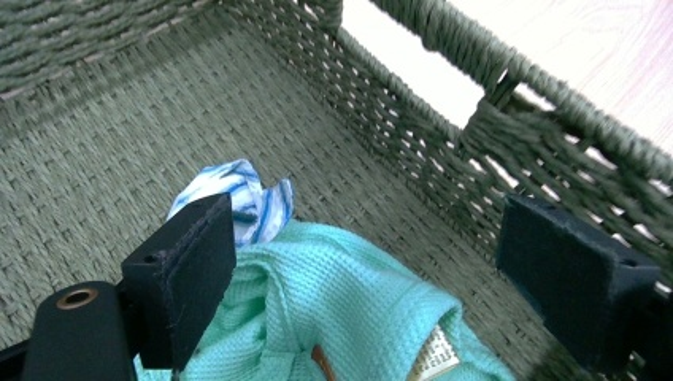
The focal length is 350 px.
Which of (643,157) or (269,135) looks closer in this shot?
(643,157)

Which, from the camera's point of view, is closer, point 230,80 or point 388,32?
point 230,80

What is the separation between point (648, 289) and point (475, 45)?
3.25 inches

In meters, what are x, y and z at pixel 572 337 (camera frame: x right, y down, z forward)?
(0.050, 0.031, 0.073)

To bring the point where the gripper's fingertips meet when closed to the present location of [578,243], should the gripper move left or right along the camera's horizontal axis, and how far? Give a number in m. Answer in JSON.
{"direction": "right", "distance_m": 0.040}

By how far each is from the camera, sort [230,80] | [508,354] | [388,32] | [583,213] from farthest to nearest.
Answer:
[388,32] > [230,80] > [508,354] > [583,213]

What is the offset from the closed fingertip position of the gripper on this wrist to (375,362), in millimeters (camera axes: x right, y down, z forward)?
(4, 54, 10)

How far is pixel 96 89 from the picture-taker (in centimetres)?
24.0

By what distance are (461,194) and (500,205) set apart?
2.3 centimetres

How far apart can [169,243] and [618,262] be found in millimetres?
86

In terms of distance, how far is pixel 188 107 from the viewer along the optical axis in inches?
9.24

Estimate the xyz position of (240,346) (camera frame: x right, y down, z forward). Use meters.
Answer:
(-0.043, 0.070, 0.155)

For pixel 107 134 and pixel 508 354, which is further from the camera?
pixel 107 134

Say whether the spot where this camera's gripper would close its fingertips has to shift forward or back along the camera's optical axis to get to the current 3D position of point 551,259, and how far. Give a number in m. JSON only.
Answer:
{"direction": "back", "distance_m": 0.036}

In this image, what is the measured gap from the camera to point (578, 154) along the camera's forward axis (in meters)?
0.106

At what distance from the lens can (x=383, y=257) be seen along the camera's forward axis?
17.8 centimetres

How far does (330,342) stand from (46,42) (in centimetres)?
25.9

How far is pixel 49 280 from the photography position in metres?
0.184

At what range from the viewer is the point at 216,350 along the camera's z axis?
0.155 meters

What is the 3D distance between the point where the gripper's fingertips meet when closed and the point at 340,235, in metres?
0.070

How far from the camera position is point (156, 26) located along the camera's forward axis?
26.0 cm

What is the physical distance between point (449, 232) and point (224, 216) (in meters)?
0.145

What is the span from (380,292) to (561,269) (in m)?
0.069

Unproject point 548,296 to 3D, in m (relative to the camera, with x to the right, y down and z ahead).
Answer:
(0.049, 0.024, 0.079)

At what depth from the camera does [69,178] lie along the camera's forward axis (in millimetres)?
211

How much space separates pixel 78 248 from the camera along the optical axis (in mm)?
192

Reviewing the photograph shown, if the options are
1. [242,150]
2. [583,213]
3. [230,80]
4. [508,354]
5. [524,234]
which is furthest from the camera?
[230,80]
